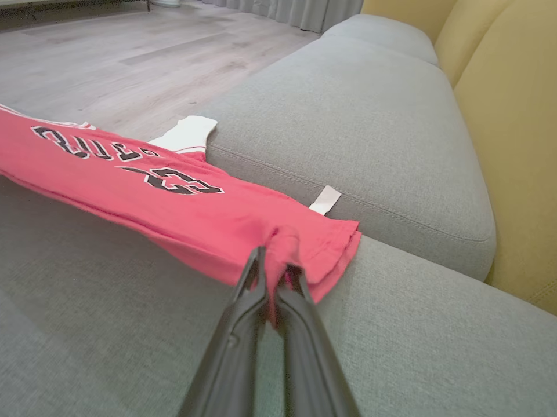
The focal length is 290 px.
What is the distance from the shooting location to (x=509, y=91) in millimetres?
678

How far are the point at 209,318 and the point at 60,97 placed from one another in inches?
53.91

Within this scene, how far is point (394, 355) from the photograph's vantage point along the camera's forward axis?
7.76 inches

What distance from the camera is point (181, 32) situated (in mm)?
2146

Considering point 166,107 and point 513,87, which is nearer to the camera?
point 513,87

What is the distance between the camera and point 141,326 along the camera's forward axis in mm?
170

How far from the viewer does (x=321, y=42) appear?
3.472ft

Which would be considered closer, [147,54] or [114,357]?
[114,357]

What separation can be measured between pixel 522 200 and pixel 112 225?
0.562 m

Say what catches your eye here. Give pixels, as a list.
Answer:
- jersey (127, 180)

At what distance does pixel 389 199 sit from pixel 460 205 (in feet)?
0.381

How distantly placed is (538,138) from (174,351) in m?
0.627

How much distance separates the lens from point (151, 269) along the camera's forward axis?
0.667 ft

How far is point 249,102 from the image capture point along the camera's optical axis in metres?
0.529

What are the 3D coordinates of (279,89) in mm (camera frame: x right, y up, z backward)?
(2, 237, -592)

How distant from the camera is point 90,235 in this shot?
21.5 centimetres

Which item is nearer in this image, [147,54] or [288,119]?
[288,119]

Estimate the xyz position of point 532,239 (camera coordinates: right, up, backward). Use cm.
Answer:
(35.4, -4.3, -39.8)
